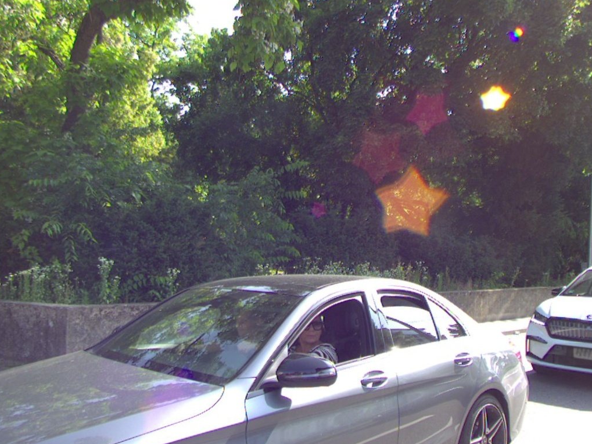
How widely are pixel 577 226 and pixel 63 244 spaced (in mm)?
19603

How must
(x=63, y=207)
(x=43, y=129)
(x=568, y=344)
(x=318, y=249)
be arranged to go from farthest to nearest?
(x=318, y=249) > (x=43, y=129) > (x=63, y=207) > (x=568, y=344)

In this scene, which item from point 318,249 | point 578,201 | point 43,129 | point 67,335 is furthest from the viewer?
point 578,201

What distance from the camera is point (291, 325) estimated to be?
15.9 feet

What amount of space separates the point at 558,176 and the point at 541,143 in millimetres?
2340

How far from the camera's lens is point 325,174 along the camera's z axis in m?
14.2

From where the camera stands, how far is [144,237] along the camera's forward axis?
897cm

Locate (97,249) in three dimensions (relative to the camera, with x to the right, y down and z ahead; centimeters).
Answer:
(-306, 41, 863)

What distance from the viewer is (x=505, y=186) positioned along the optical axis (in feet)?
68.9

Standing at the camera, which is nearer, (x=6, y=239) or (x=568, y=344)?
(x=568, y=344)

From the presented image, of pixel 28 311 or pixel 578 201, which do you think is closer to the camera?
pixel 28 311

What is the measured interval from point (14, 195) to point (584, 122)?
14771 mm

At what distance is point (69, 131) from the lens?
11.3 meters

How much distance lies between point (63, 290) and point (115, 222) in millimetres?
1276

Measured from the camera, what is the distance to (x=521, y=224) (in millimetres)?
19672

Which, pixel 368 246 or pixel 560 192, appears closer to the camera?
pixel 368 246

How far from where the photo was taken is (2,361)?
23.1 feet

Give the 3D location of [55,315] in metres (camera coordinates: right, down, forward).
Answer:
(-3.01, 1.12, 6.93)

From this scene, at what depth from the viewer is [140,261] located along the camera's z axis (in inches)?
353

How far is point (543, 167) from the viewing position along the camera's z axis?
803 inches

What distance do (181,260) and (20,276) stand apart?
257 cm

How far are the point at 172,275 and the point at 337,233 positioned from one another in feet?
16.6

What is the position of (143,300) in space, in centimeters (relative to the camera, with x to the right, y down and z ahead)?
(-215, 106, 789)
